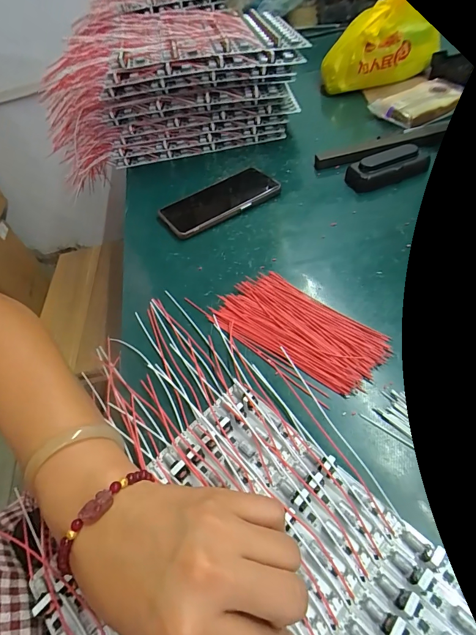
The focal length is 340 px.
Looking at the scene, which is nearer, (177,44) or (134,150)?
(177,44)

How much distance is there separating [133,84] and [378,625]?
2.088 ft

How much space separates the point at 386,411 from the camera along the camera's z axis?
26.7 centimetres

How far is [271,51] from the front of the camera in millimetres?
488

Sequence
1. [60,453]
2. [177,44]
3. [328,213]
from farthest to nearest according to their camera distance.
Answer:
[177,44] → [328,213] → [60,453]

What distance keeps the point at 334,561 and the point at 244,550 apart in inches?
3.26

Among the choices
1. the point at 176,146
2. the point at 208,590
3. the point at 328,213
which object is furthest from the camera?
the point at 176,146

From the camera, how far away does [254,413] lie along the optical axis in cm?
27.8

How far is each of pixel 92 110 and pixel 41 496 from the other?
0.56 meters

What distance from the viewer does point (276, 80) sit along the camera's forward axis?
0.51 metres

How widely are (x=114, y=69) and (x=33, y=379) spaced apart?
45.9 centimetres

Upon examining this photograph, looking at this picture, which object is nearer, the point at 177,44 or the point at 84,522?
the point at 84,522

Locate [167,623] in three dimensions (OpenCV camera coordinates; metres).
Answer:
(-0.029, 0.126, 0.141)

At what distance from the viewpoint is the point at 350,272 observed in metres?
0.37

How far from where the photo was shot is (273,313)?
336 millimetres

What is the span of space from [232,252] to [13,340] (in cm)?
24.3

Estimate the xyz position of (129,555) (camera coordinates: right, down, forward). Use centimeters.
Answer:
(-5.2, 11.5, 16.5)

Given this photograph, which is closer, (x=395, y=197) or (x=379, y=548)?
(x=379, y=548)

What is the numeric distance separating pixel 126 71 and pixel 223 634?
23.86 inches

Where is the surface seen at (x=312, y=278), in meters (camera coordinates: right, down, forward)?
(0.080, -0.042, 0.367)

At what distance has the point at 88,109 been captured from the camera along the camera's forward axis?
0.54m

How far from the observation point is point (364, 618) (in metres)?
0.19

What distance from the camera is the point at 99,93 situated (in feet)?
1.66
